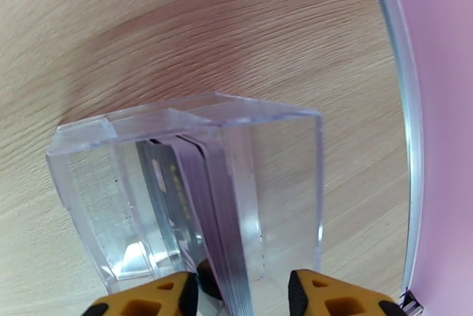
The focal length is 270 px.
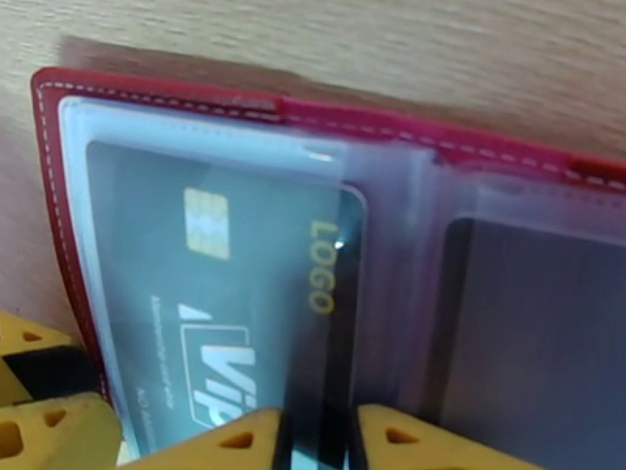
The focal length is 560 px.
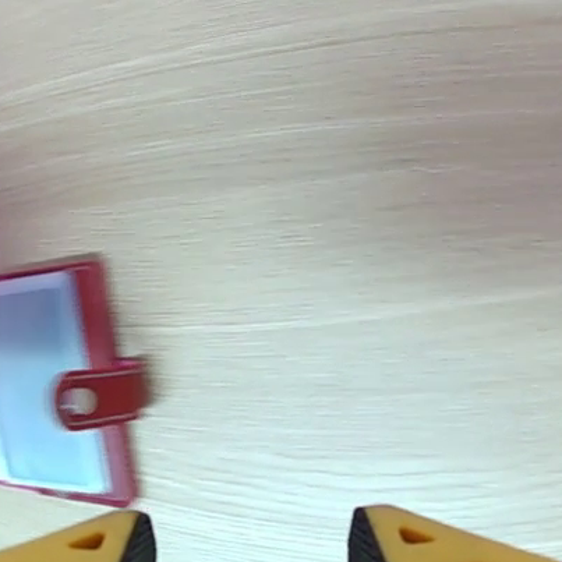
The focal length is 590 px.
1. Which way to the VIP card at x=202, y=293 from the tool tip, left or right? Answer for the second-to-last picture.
left
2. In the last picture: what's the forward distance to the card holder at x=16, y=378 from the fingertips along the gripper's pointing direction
0.130 metres
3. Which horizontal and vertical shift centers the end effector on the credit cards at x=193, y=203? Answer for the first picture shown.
left by 0.016 metres, up by 0.035 metres
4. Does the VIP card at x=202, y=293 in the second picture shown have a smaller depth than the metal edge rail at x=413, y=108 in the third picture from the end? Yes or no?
yes
